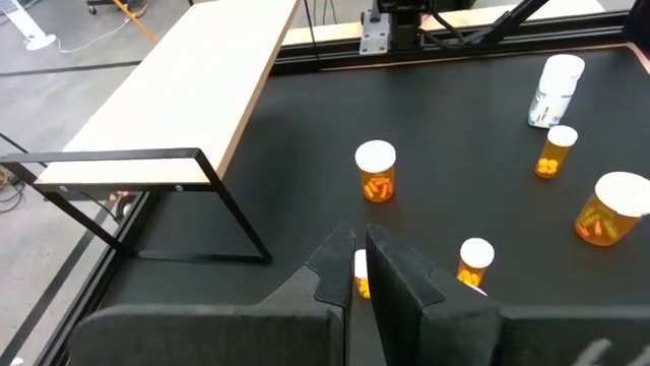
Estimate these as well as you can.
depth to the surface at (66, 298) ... 1428 millimeters
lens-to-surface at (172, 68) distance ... 422 millimeters
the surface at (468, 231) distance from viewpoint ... 369 millimeters
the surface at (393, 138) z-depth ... 482 millimeters
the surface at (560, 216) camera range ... 360 millimeters
